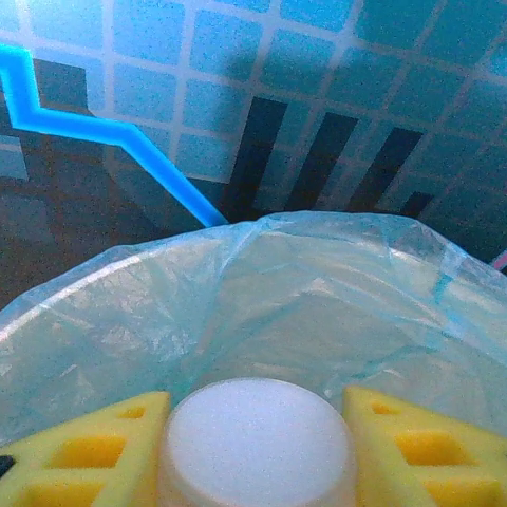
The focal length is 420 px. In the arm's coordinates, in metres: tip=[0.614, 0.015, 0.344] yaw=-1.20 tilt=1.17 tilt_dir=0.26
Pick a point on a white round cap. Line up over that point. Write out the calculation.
White round cap: pixel (259, 437)
Where the gripper would land: (257, 411)
Offset right in the image ≈ -0.004 m
Offset up in the image ≈ -0.009 m
Image right, in the arm's axes = (cos(yaw), sin(yaw)) = (cos(-1.20), sin(-1.20)) = (0.362, -0.932)
Image up, in the arm's axes = (-sin(yaw), cos(yaw)) = (0.932, 0.362)
Move = offset right * image right + offset up * image up = -0.004 * (0.362, -0.932) + (-0.009) * (0.932, 0.362) = (-0.010, 0.000) m
Target = tip + move = (0.614, 0.015) + (-0.010, 0.000) = (0.604, 0.015) m
Distance to move = sqrt((-0.010)^2 + 0.000^2) = 0.010 m
Lined up before the move (within 0.02 m)? 0.010 < 0.02, so yes
